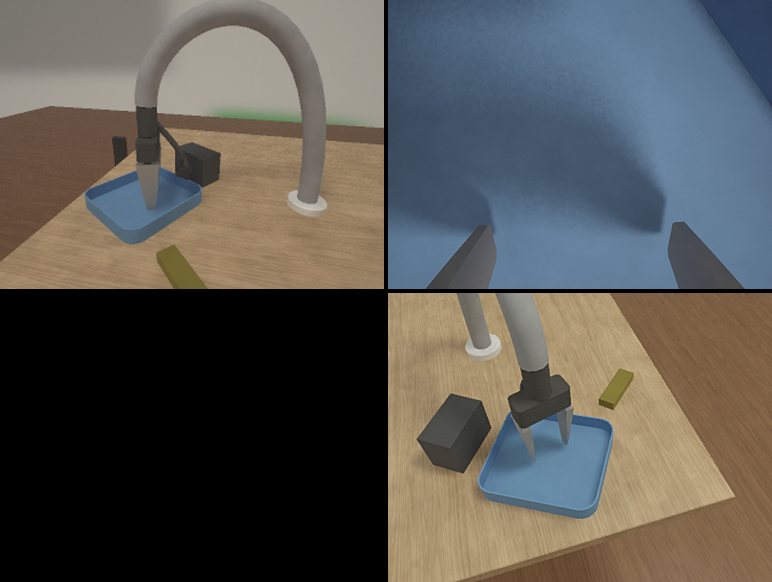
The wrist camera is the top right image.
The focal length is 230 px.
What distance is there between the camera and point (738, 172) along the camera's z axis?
0.092 m

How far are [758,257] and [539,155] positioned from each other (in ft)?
0.373

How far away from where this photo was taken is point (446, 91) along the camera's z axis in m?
0.079

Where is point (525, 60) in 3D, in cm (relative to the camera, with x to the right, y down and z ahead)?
(-1.8, -2.7, 7.5)

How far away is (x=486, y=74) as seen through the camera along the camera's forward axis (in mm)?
77

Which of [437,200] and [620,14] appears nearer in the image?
[620,14]

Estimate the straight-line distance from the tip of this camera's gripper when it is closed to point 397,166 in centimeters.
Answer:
7.9

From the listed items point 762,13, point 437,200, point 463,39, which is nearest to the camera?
point 762,13

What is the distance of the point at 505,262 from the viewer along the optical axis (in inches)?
4.41

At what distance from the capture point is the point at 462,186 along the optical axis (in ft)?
0.311

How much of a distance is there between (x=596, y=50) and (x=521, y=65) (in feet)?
0.082

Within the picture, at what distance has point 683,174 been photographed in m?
0.092

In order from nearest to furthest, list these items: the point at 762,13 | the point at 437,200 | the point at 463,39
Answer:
the point at 762,13 < the point at 463,39 < the point at 437,200

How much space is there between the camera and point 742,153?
88 mm

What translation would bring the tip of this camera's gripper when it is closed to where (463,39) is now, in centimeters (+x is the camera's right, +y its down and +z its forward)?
(-3.8, -7.1, -2.1)

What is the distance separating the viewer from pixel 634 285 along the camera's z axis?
0.118 meters

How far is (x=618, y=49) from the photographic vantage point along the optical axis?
74 millimetres

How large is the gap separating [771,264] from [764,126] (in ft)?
0.246

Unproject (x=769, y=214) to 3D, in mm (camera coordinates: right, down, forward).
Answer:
(82, 30, 100)

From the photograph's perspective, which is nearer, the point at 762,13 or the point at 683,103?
the point at 762,13

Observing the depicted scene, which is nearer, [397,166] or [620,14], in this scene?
[620,14]

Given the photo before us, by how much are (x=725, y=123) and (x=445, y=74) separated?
99mm

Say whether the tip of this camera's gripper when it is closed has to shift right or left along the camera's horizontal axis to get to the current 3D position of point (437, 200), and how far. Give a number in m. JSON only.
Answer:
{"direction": "left", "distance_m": 0.061}

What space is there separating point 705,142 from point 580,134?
0.047m

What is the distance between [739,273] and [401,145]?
6.38 inches

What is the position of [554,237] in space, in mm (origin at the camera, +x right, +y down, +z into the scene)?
(-11, 42, 106)
